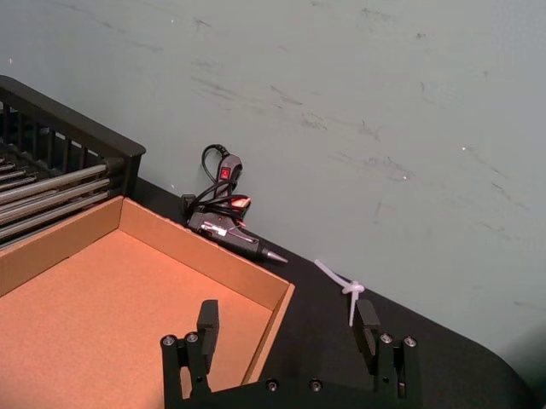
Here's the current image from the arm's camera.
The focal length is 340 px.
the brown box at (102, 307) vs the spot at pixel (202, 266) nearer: The brown box at (102, 307)
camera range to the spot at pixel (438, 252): 38.2 cm
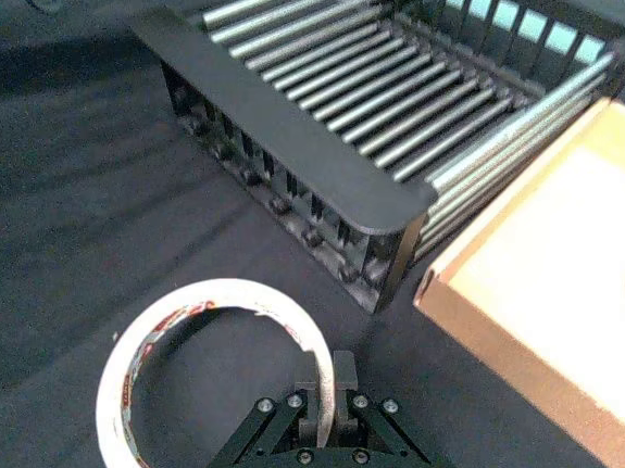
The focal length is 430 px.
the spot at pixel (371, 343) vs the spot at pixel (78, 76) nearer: The spot at pixel (371, 343)
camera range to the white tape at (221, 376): 21.6 cm
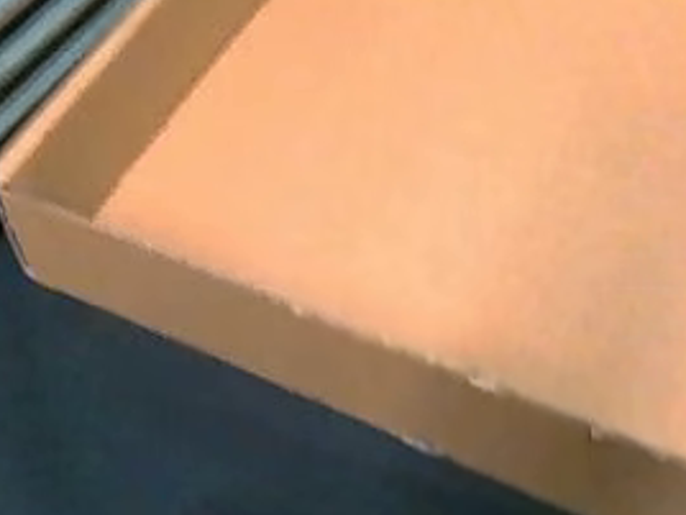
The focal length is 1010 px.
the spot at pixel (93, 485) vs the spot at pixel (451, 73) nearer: The spot at pixel (93, 485)
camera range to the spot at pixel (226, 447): 23.9 cm
